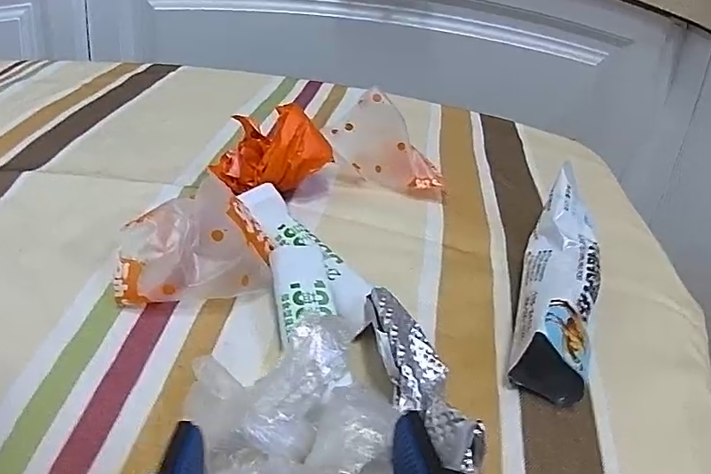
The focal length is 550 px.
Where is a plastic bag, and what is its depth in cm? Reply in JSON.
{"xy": [370, 142], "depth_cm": 27.1}
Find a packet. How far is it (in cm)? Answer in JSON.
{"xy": [548, 350], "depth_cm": 16.3}
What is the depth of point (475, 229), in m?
0.26
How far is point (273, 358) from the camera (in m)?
0.18
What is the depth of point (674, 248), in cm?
59.7
